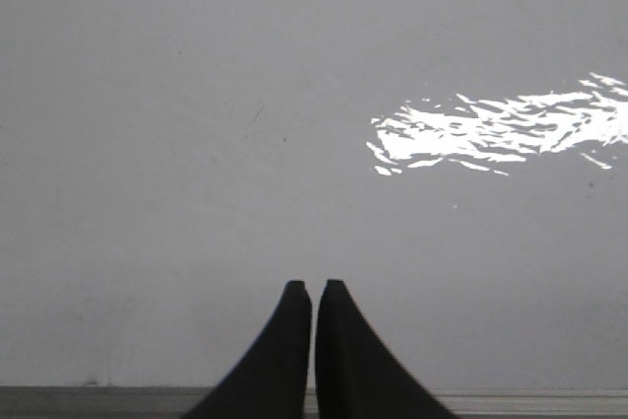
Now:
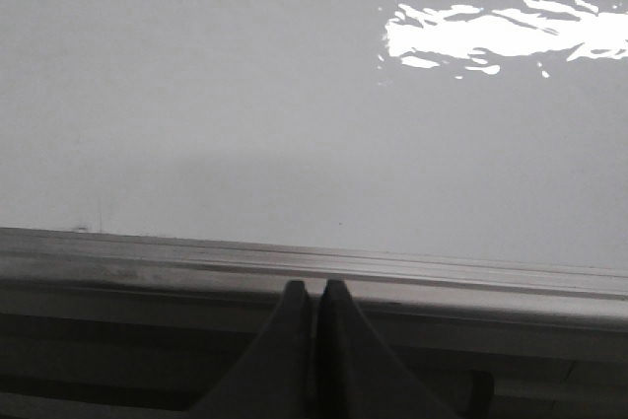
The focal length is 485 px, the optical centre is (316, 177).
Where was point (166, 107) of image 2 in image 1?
[171, 259]
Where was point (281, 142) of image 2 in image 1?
[276, 284]
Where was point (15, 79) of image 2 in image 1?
[35, 243]
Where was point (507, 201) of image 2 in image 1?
[487, 328]
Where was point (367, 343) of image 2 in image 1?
on the gripper
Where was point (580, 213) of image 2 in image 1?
[555, 336]
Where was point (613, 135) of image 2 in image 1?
[573, 260]
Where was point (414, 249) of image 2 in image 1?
hidden
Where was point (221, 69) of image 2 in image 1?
[220, 221]
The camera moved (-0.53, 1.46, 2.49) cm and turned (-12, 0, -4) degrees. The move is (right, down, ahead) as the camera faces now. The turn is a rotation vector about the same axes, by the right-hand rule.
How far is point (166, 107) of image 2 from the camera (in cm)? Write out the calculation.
Same point in image 1: (171, 259)
Lens distortion: small
Without the rotation = (171, 259) rotated by (12, 0, 4) degrees = (171, 147)
Shift in y = 147 − 107 = 40 px
Pixels from centre = 147 − 177 = -30 px
Depth = (focal length × move down − pixels from centre × move ahead) ÷ shift = (485 × 1.46 − (-30) × 2.49) ÷ 40 = (708.1 − (-74.7)) ÷ 40 = 782.8 ÷ 40 = 19.6 cm
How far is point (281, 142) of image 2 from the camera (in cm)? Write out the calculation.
Same point in image 1: (276, 284)
Lens distortion: small
Without the rotation = (276, 284) rotated by (12, 0, 4) degrees = (273, 178)
Shift in y = 178 − 142 = 36 px
Pixels from centre = 178 − 177 = 1 px
Depth = (focal length × move down − pixels from centre × move ahead) ÷ shift = (485 × 1.46 − 1 × 2.49) ÷ 36 = (708.1 − 2.49) ÷ 36 = 705.61 ÷ 36 = 19.6 cm
